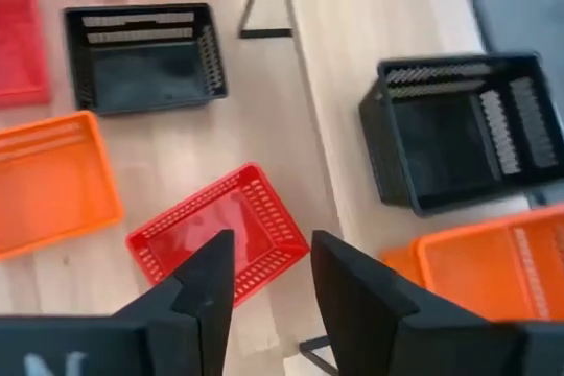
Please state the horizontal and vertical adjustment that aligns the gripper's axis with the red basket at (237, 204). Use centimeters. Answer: 1.1 to the left, 10.2 down
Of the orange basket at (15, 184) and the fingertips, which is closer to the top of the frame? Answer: The orange basket at (15, 184)
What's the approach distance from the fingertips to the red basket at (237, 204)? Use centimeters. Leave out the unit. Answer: 27.2
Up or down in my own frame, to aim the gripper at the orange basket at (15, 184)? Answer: down
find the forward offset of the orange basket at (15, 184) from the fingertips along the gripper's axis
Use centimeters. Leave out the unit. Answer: 23.1
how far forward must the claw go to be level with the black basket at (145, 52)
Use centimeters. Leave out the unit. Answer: 34.1
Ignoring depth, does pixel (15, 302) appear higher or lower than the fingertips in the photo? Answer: Lower
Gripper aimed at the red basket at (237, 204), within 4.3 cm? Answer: No
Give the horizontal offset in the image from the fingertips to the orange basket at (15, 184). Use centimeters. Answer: 24.2 to the left
